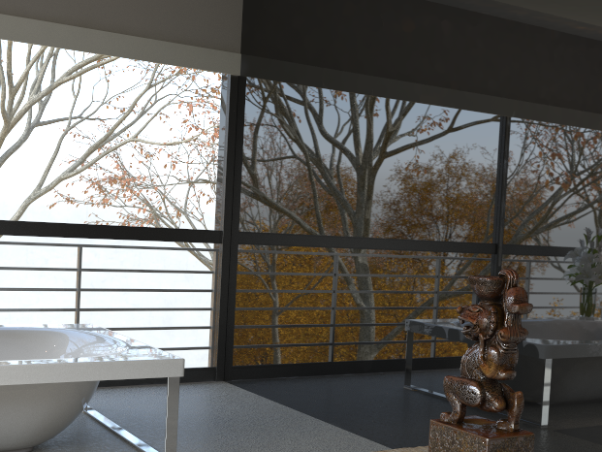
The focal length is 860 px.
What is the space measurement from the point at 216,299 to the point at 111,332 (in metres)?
5.57

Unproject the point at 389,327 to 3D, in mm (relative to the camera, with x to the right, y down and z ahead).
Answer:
(466, 536, 4531)

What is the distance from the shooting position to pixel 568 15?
142 inches

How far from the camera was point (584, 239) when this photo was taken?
11.4 ft

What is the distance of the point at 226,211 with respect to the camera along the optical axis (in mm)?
6117

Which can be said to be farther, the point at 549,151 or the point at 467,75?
the point at 467,75

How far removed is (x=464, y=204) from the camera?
4.09 m

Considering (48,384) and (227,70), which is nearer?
(48,384)

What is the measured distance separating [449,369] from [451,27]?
165 cm

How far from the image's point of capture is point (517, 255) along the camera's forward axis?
3.78 m

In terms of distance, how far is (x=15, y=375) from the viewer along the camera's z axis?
351 centimetres

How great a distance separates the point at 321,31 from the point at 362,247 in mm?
1387

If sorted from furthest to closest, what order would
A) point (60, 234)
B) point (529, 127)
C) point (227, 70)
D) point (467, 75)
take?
point (227, 70)
point (60, 234)
point (467, 75)
point (529, 127)

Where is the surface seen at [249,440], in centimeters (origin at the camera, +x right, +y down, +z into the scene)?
(-27, 113, 446)

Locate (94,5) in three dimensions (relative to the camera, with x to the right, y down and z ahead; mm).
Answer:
(-1327, -1414, 5579)

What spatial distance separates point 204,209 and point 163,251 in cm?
63

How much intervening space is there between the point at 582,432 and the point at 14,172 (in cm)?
515

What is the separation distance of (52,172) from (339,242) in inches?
127

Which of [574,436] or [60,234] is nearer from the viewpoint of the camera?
[574,436]

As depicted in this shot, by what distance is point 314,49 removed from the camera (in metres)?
5.29

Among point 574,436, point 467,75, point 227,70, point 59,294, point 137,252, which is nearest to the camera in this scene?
point 574,436

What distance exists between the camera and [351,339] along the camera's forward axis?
4816 millimetres

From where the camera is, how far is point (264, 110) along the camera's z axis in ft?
19.0
